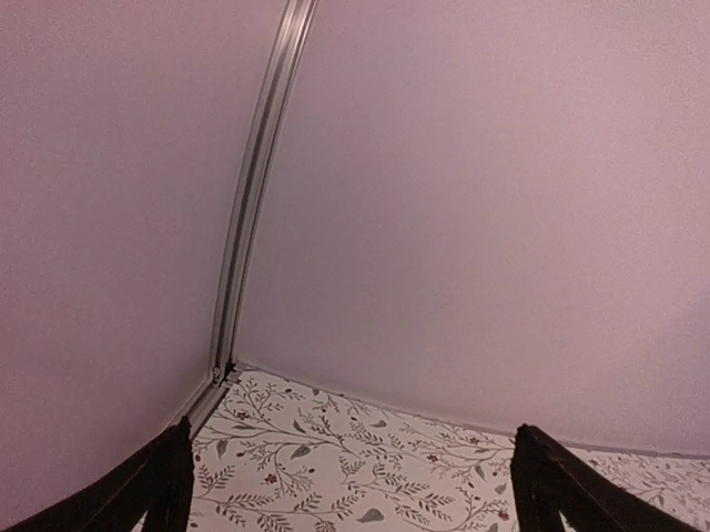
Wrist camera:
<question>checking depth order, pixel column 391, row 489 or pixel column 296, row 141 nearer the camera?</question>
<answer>pixel column 391, row 489</answer>
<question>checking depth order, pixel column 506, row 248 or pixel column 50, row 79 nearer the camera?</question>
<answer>pixel column 50, row 79</answer>
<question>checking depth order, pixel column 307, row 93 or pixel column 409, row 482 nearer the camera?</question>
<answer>pixel column 409, row 482</answer>
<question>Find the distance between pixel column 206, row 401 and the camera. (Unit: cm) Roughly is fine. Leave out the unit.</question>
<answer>46</answer>
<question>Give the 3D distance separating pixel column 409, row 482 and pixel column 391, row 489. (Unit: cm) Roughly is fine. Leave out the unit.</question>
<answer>3</answer>
